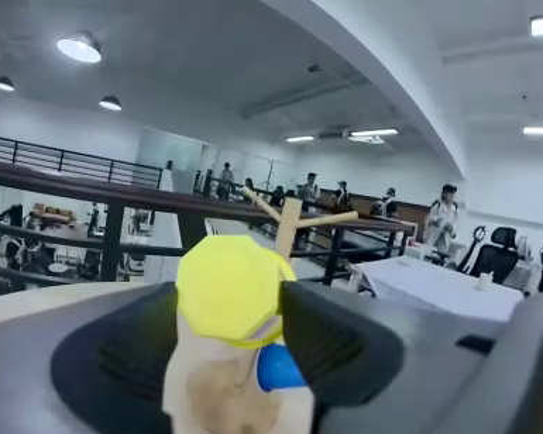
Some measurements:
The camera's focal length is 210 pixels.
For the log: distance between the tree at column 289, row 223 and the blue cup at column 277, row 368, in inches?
approx. 7.4 inches
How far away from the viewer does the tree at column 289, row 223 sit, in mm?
approx. 257 millimeters
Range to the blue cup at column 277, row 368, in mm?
approx. 257 millimeters
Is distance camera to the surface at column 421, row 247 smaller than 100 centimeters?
no
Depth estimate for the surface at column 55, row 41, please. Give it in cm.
approx. 185.9 centimeters
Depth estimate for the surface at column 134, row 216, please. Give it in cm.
approx. 511.3 centimeters
